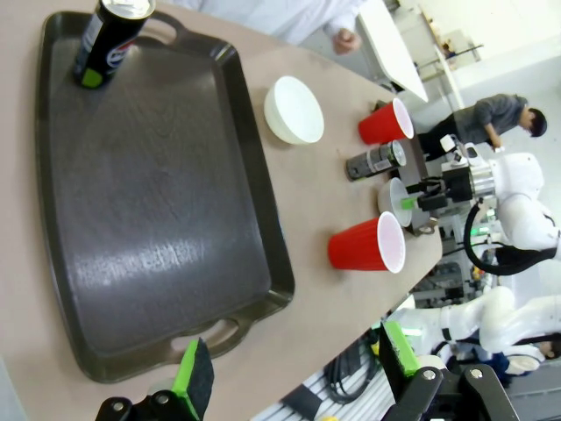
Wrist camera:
Question: how far away is the point at (53, 158) from the point at (95, 184)
Measure in inches.
Answer: 2.1 in

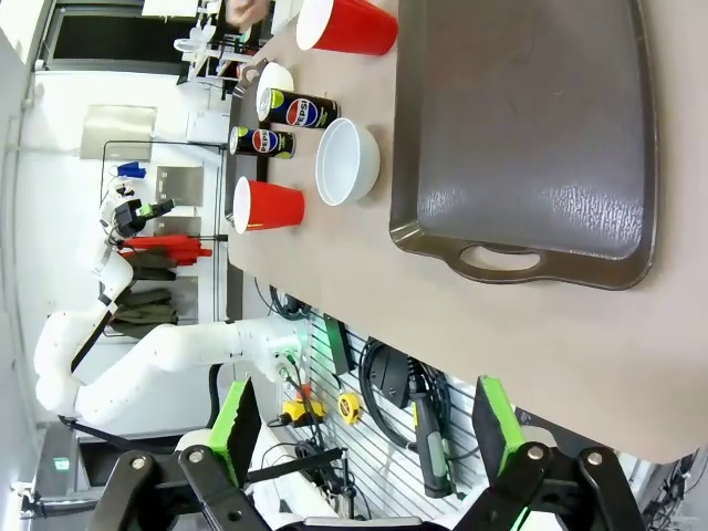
Question: how far away is the point at (62, 31) from the point at (405, 477)
Measure in inches.
Answer: 171.9 in

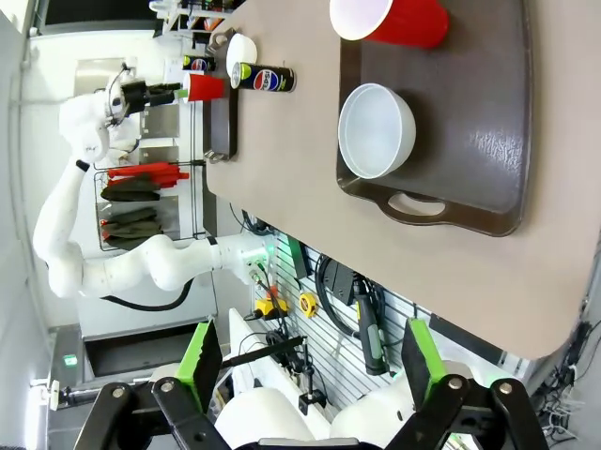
Question: how far away is the point at (90, 144) from the point at (254, 282)
Measure in inches.
Answer: 27.2 in

